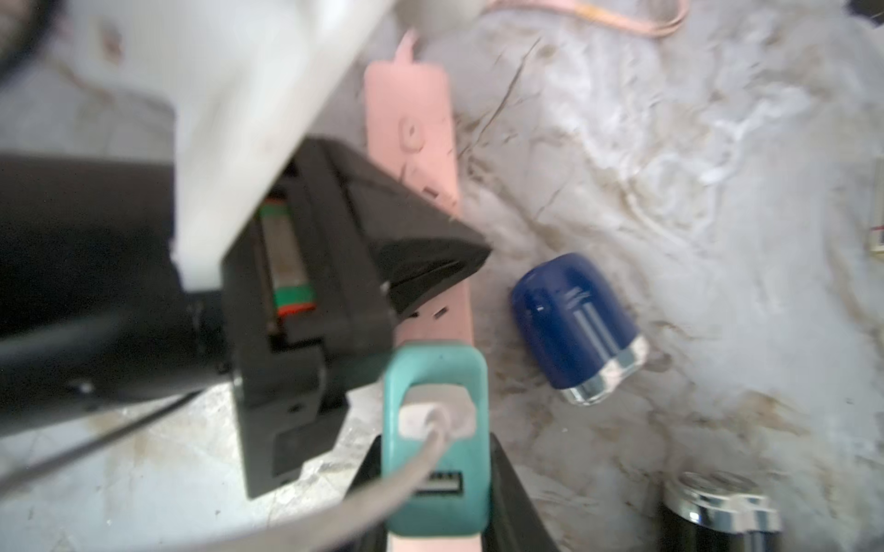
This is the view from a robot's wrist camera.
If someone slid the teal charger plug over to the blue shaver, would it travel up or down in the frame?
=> Up
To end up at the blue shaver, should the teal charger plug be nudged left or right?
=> Right
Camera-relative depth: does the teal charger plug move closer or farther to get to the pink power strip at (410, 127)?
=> Farther
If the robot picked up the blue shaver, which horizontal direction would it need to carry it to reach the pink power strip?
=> Left
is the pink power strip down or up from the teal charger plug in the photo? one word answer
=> Up
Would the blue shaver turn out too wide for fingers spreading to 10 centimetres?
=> No
